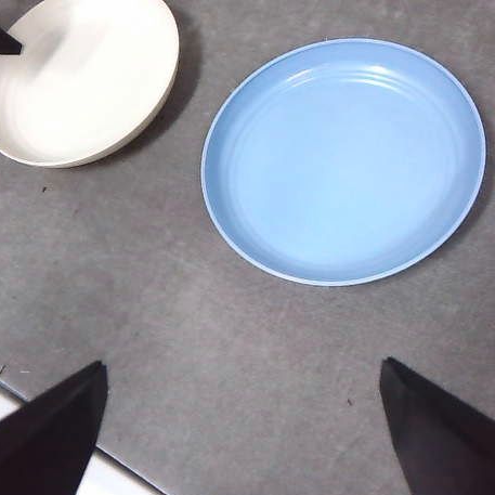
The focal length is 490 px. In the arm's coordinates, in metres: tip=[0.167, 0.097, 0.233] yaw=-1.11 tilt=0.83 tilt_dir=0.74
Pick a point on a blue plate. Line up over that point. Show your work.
Blue plate: pixel (344, 157)
Going straight down, the gripper lands at: (338, 435)
Offset right in the picture ~ 0.020 m
Offset up in the picture ~ 0.198 m
Picture right, in the arm's axes = (cos(yaw), sin(yaw)) = (cos(-1.11), sin(-1.11)) = (0.445, -0.896)
Picture up, in the arm's axes = (-sin(yaw), cos(yaw)) = (0.896, 0.445)
Move = offset right * picture right + offset up * picture up = 0.020 * (0.445, -0.896) + 0.198 * (0.896, 0.445) = (0.186, 0.070) m
Goal = tip + move = (0.167, 0.097) + (0.186, 0.070) = (0.353, 0.167) m
Distance to move = sqrt(0.186**2 + 0.070**2) = 0.199 m
Lined up before moving (within 0.02 m)? 0.199 >= 0.02, so no
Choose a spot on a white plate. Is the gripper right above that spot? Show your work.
White plate: pixel (89, 80)
Going straight down, the gripper lands at: (338, 435)
Offset right in the picture ~ -0.207 m
Offset up in the picture ~ 0.315 m
Picture right, in the arm's axes = (cos(yaw), sin(yaw)) = (cos(-1.11), sin(-1.11)) = (0.445, -0.896)
Picture up, in the arm's axes = (-sin(yaw), cos(yaw)) = (0.896, 0.445)
Move = offset right * picture right + offset up * picture up = -0.207 * (0.445, -0.896) + 0.315 * (0.896, 0.445) = (0.190, 0.326) m
Goal = tip + move = (0.167, 0.097) + (0.190, 0.326) = (0.357, 0.423) m
Distance to move = sqrt(0.190**2 + 0.326**2) = 0.377 m
Lined up (within 0.02 m)? 0.377 >= 0.02, so no
